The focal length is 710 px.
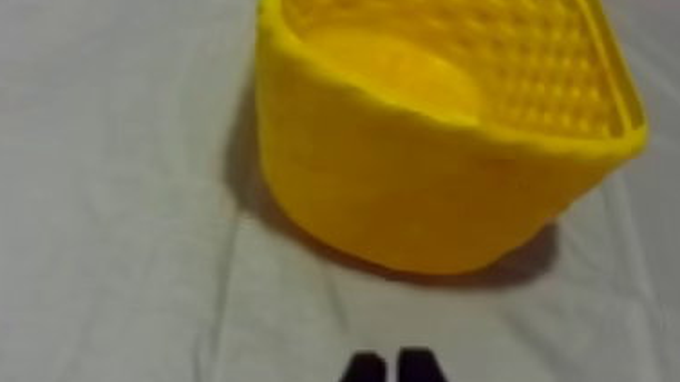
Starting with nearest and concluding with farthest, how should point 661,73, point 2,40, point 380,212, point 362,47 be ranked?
1. point 380,212
2. point 2,40
3. point 362,47
4. point 661,73

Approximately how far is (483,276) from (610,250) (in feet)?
0.304

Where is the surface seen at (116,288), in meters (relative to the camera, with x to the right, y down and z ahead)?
(-0.093, 0.039, 0.279)

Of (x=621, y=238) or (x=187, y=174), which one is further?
(x=621, y=238)

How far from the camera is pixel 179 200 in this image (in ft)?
1.050

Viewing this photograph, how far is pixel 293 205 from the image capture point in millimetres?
307

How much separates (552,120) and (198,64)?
198 millimetres

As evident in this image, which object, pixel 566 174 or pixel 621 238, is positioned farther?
pixel 621 238

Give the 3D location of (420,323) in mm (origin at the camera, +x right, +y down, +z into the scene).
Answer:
(36, 59, 311)

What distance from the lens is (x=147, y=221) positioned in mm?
306

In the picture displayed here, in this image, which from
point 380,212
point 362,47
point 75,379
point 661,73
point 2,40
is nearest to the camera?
point 75,379

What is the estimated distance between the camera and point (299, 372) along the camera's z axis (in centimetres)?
27.6

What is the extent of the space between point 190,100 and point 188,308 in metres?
0.129

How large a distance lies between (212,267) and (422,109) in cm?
12.0

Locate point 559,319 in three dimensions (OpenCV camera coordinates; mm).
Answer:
(109, 64, 335)

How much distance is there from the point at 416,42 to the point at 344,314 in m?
0.203

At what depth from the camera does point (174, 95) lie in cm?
36.7

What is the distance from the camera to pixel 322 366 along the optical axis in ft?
0.921

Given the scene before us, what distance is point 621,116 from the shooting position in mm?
301

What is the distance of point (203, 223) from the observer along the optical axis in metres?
0.314

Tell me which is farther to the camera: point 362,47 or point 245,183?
point 362,47

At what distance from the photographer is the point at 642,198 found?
42.4 centimetres
